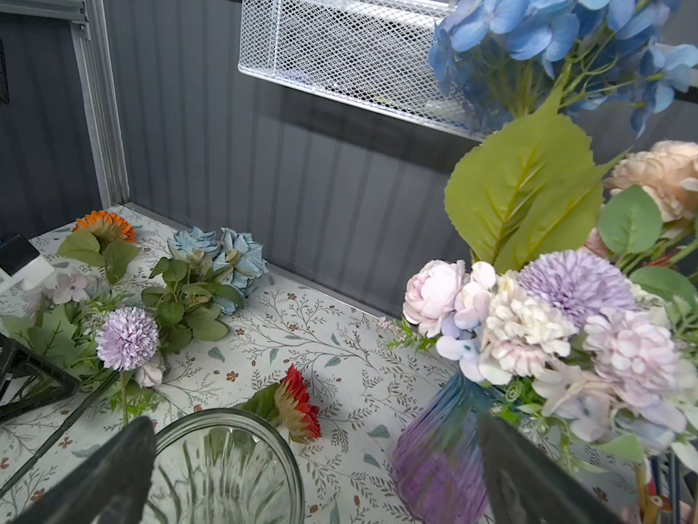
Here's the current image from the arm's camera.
What's the range from the camera to the spot at pixel [218, 510]? Use mm. Reply in plain English.
The spot at pixel [218, 510] has a depth from the camera of 202 mm.
What is the distance between the camera and the spot at pixel [132, 29]? Use mm. Reply in plain English.
The spot at pixel [132, 29] appears at a camera distance of 583 mm.
Estimate depth: the spot at pixel [425, 300]. Use mm. Reply in plain English.
Looking through the camera, the spot at pixel [425, 300] is about 266 mm away.
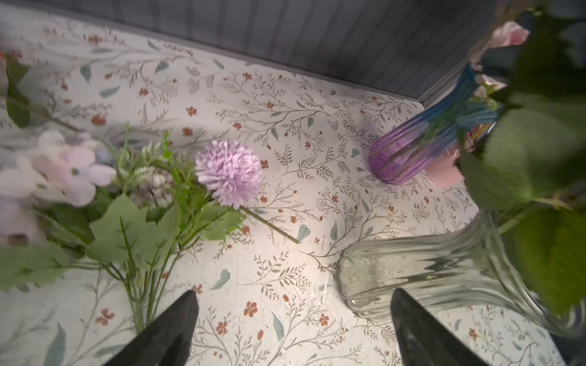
What's the range from the camera to the spot at pixel [461, 44]? Use mm. Reply in plain English.
The spot at pixel [461, 44] has a depth from the camera of 578 mm.
What is the distance between the camera and the spot at pixel [300, 74]? Use mm. Reply in plain English.
The spot at pixel [300, 74] appears at a camera distance of 497 mm.
Estimate depth: the spot at pixel [123, 354]. Use mm. Reply in plain English.
Looking through the camera, the spot at pixel [123, 354] is about 61 mm away.
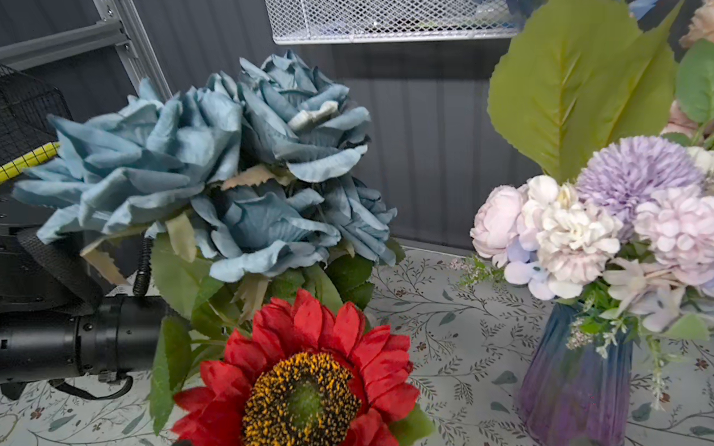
What's the range from the camera to the spot at pixel [313, 93]? Use mm. Reply in plain English.
The spot at pixel [313, 93] has a depth from the camera of 196 mm.
What is the distance between the camera and the spot at pixel [465, 363]? Use mm. Reply in plain English.
The spot at pixel [465, 363] appears at a camera distance of 489 mm.
Estimate depth: the spot at pixel [367, 264]. Use mm. Reply in plain English.
Looking through the camera, the spot at pixel [367, 264] is about 225 mm away.
